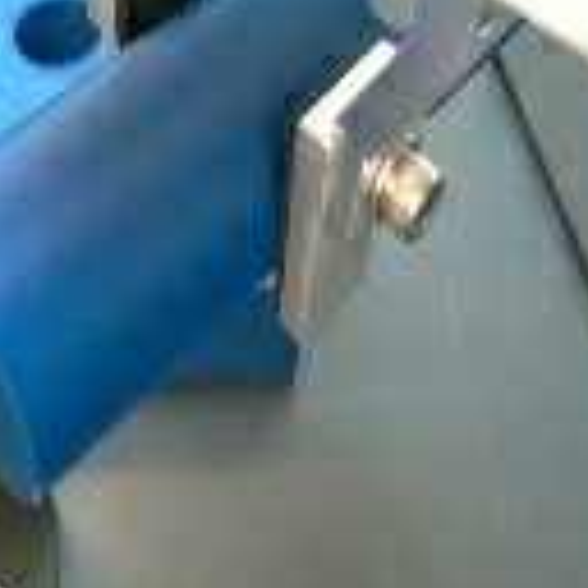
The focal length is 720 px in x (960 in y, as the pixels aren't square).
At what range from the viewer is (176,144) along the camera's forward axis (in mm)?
111

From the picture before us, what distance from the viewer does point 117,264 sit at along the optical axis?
4.07 inches

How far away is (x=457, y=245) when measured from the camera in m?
0.362

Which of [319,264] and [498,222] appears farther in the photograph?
[498,222]

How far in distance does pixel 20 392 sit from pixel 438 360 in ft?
0.836

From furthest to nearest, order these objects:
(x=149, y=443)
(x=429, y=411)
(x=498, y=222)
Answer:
(x=498, y=222)
(x=429, y=411)
(x=149, y=443)

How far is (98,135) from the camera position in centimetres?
10.7

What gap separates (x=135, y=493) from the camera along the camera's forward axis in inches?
11.03

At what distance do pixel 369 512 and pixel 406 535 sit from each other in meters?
0.015

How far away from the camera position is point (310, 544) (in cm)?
28.0

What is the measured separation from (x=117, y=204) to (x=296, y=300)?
3.5cm

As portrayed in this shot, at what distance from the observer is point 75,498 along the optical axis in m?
0.276

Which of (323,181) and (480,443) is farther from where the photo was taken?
(480,443)

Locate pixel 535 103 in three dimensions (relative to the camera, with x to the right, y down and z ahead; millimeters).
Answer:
(125, -74, 400)

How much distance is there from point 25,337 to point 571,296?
30.7 cm

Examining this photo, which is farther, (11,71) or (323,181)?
(11,71)

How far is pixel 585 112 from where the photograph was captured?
37.8cm

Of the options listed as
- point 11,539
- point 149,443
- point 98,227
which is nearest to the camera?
point 98,227

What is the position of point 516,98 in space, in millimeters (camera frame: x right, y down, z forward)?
(120, -79, 416)

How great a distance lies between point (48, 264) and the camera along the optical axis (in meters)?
0.098

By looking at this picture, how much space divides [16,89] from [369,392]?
0.612 feet

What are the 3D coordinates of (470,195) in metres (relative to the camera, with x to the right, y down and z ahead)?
(0.088, -0.037, 0.379)

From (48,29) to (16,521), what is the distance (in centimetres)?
19.0
